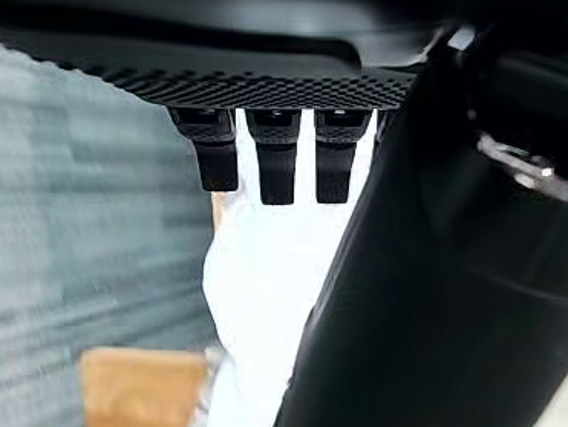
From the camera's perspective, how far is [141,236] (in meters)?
0.91

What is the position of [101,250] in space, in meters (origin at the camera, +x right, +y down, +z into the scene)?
(-0.318, 0.063, 0.832)

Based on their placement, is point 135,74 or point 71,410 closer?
point 135,74

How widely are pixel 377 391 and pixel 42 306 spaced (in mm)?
786

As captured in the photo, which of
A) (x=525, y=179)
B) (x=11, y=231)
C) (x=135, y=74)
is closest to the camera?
(x=525, y=179)

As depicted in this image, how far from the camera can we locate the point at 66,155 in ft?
2.60

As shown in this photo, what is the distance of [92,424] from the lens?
746 millimetres

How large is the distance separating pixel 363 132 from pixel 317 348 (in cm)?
10.1

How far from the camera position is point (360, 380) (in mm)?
65

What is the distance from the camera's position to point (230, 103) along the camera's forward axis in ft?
0.32

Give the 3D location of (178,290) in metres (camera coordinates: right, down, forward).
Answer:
(-0.219, 0.159, 0.987)

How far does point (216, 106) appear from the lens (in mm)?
105

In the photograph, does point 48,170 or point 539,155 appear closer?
point 539,155

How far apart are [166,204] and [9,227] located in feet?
1.01

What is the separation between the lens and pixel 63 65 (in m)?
0.07

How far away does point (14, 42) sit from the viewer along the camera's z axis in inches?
2.39

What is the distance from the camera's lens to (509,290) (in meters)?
0.05

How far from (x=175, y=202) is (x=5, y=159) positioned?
0.34 m

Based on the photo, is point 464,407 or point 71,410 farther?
point 71,410

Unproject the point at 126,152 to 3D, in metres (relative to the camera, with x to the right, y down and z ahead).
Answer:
(-0.297, -0.117, 0.889)

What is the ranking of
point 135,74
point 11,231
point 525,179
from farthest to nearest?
point 11,231 > point 135,74 > point 525,179

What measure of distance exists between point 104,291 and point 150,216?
0.555ft
